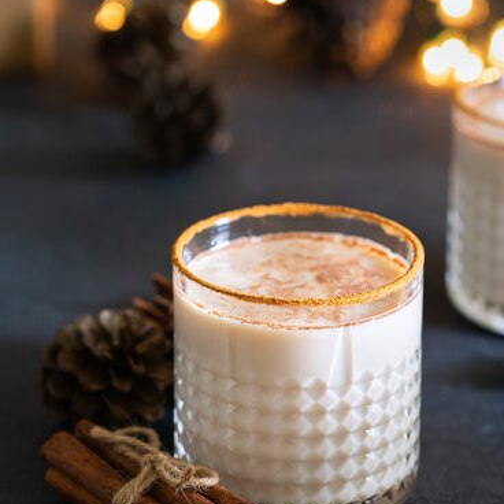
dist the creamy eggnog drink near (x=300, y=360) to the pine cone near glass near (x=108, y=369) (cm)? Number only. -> 9.8
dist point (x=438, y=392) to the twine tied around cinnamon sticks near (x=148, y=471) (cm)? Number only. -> 14.8
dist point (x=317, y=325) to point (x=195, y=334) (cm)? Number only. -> 4.3
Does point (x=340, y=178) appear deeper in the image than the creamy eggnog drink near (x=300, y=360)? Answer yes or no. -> yes
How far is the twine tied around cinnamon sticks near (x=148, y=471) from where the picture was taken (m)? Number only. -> 0.679
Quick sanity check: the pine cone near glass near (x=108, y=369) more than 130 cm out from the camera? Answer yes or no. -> no
